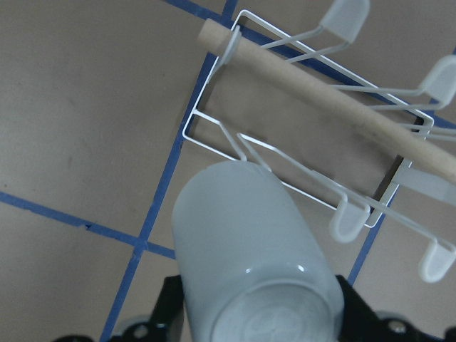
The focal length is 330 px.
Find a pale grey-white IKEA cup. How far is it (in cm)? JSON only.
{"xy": [260, 283], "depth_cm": 11.0}
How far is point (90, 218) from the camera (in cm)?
33.5
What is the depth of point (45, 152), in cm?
31.8
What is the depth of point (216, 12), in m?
0.31
